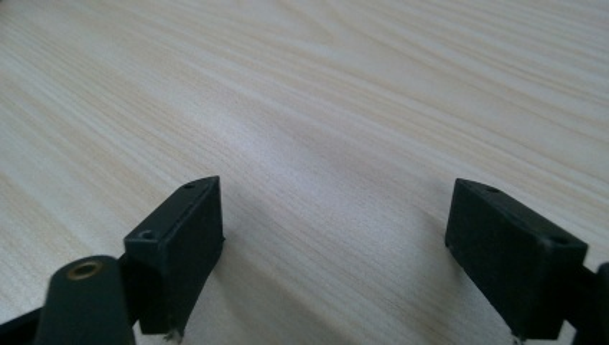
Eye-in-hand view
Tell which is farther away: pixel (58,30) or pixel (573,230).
pixel (58,30)

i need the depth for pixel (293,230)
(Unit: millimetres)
110

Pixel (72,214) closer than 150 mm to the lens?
yes

